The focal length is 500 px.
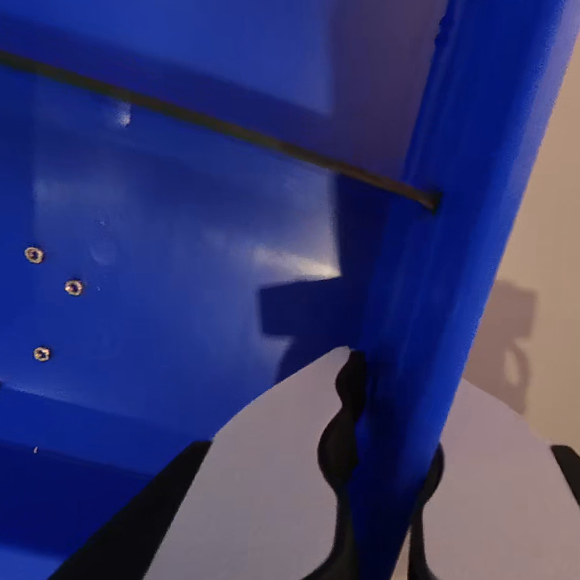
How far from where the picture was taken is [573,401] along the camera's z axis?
0.172 m

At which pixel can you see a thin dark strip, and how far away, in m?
(109, 91), 0.181 m

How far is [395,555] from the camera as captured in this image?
0.089 m

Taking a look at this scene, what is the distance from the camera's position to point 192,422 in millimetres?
200

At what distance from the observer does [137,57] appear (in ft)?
0.598

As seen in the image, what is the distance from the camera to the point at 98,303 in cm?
19.9

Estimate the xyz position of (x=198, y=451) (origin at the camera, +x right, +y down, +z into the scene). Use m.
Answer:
(-0.016, 0.030, 0.091)

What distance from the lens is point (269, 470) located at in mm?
84

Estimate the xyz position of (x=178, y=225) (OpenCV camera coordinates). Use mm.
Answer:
(-35, -18, 188)

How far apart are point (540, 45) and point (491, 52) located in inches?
0.92

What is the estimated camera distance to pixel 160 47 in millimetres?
180

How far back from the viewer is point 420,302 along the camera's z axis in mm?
101

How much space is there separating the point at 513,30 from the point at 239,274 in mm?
121
